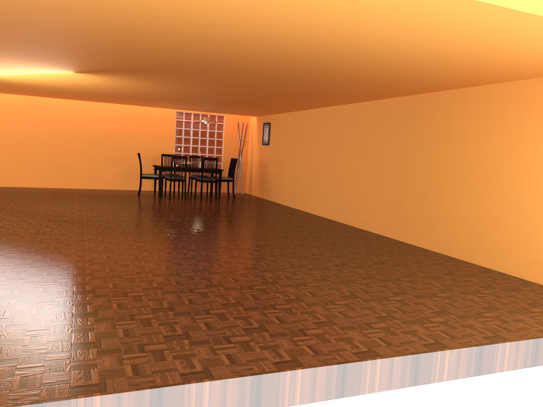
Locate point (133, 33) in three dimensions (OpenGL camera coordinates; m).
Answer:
(-0.95, 1.18, -3.26)

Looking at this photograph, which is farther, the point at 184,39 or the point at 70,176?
the point at 70,176

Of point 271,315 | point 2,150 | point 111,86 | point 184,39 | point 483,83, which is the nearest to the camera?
point 271,315

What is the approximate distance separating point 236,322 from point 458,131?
3320mm

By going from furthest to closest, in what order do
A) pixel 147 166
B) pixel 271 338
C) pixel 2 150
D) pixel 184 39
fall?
pixel 147 166, pixel 2 150, pixel 184 39, pixel 271 338

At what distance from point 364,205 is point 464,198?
1.79 meters

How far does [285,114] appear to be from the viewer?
881cm

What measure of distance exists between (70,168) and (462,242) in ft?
24.9

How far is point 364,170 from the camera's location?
250 inches

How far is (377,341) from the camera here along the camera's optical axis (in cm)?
247

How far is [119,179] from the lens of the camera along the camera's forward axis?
973 cm

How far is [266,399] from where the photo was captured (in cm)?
204

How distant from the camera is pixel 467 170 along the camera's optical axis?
466 centimetres

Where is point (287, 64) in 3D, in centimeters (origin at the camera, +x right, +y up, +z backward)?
(13, 120, -405)

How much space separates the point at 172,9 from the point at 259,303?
182 cm

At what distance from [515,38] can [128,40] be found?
2.63 metres

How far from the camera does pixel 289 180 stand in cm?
860

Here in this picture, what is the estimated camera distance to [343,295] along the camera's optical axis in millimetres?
3237

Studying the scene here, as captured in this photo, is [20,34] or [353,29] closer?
[353,29]

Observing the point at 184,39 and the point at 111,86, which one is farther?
the point at 111,86

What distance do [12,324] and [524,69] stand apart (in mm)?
3901

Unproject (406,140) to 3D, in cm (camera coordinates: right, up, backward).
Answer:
(159, 75, -554)

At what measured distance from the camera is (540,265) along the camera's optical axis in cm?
391
